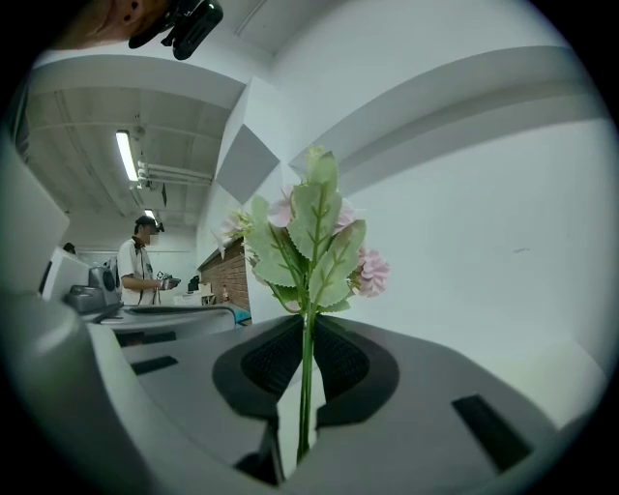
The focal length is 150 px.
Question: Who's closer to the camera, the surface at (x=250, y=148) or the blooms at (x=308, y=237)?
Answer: the blooms at (x=308, y=237)

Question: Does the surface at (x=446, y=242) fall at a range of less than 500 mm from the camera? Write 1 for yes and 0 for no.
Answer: 1

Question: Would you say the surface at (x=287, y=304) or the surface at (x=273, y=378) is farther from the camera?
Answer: the surface at (x=287, y=304)

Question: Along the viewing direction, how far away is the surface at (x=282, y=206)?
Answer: about 108 mm

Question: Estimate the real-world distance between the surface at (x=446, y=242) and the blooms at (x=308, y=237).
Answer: about 371 mm

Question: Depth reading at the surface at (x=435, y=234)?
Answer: about 294 mm

